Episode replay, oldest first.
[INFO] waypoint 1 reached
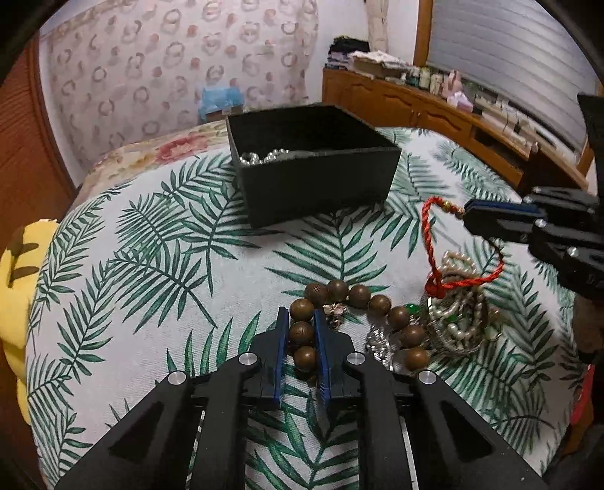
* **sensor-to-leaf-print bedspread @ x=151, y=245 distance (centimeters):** 16.7
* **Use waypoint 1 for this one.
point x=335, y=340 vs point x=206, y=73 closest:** point x=335, y=340
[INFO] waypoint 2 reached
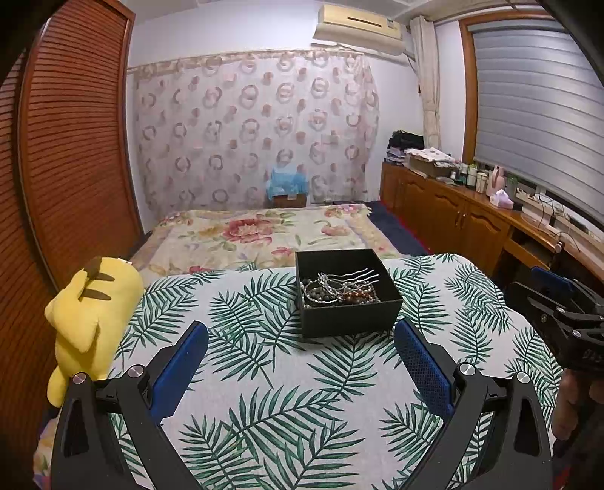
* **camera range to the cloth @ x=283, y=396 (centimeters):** 21.8
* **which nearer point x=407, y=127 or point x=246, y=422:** point x=246, y=422
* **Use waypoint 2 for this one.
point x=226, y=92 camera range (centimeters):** 156.5
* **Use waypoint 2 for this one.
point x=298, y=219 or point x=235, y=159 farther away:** point x=235, y=159
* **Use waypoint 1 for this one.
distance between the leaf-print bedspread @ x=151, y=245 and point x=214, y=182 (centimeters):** 9.3
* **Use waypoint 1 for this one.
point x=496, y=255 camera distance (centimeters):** 17.0
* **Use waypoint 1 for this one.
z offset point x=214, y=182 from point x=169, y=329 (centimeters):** 9.4
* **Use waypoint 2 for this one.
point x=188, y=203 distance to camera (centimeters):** 198.7
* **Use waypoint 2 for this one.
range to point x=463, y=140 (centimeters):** 146.2
